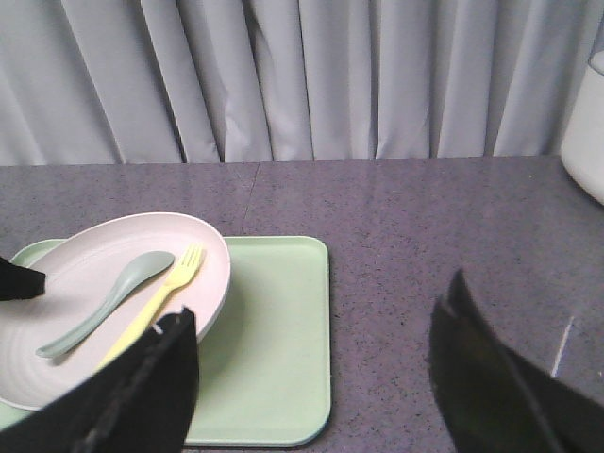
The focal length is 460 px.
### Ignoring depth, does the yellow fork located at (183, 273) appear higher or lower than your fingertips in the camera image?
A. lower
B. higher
B

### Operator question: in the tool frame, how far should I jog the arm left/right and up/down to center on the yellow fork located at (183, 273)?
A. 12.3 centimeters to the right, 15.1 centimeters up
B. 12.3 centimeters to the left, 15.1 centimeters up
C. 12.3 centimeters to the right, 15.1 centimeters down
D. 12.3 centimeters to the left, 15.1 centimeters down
D

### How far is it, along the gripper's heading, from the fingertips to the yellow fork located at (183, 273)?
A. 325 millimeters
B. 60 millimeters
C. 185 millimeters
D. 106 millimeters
A

